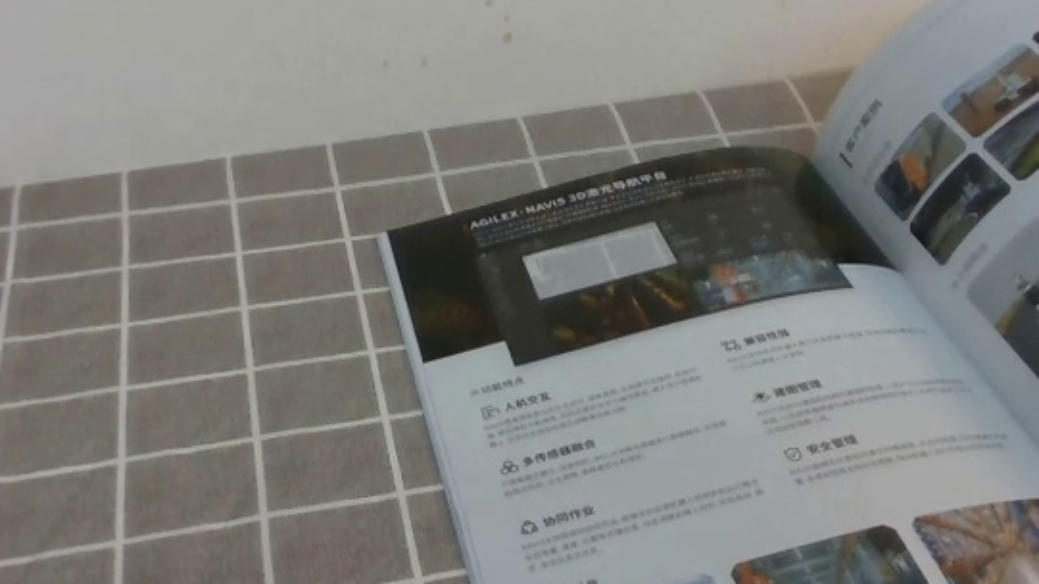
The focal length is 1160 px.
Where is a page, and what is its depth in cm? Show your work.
Location: (719, 450)
Edges: (460, 530), (987, 388)
Size in pixels = sqrt((987 - 460)^2 + (530 - 388)^2) = 546 px
Real size ≈ 20.7 cm
Depth = focal length * real size / size in pixels = 1160 * 20.7 / 546 = 44.0 cm
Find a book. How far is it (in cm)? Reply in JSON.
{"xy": [763, 398], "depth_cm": 43.4}
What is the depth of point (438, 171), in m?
0.56
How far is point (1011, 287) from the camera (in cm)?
43.6
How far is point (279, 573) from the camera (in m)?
0.39
